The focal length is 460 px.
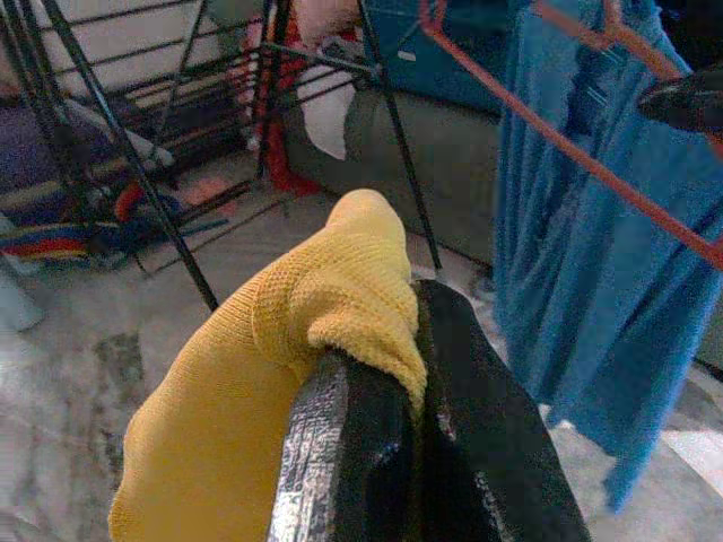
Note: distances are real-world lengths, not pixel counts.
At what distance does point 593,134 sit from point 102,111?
0.633 metres

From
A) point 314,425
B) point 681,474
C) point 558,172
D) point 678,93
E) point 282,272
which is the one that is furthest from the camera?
point 681,474

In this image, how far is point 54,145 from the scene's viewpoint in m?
0.888

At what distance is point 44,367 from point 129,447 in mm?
1110

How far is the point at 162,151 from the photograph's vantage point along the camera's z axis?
699mm

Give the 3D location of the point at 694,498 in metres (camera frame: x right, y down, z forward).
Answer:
(0.573, 0.401, 0.805)

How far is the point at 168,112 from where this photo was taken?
595mm

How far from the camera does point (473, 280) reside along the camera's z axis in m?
1.182

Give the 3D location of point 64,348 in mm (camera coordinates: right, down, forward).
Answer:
(-694, 182, 1055)

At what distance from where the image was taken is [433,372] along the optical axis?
0.210 ft

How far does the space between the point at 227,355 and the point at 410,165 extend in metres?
0.996

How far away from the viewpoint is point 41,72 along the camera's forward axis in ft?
2.564

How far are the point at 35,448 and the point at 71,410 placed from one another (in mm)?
86

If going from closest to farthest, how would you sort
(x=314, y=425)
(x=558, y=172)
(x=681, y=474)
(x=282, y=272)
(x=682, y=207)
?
(x=314, y=425) → (x=282, y=272) → (x=682, y=207) → (x=558, y=172) → (x=681, y=474)

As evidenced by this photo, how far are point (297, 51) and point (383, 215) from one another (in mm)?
1065

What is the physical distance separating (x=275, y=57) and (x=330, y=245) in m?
1.222

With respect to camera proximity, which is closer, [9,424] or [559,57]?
[559,57]

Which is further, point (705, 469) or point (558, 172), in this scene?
point (705, 469)

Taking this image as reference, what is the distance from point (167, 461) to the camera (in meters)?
0.114

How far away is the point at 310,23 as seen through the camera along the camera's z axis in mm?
1240

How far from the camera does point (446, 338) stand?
69 mm

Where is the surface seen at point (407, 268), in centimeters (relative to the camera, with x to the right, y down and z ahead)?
(0.8, 0.0, 8.7)

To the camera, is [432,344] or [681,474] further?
[681,474]
